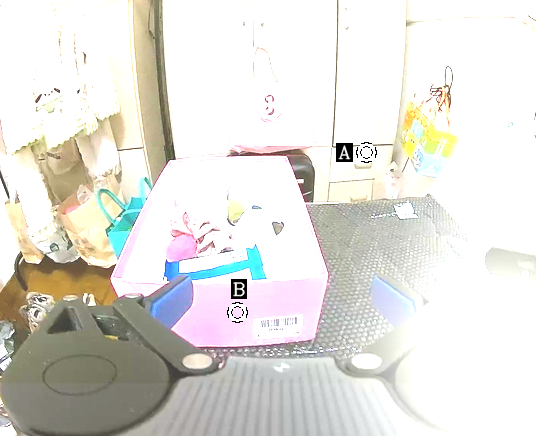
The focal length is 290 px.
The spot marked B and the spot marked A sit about 1.233 meters from each other.
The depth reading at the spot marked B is 0.261 meters.
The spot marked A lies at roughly 1.313 meters from the camera.
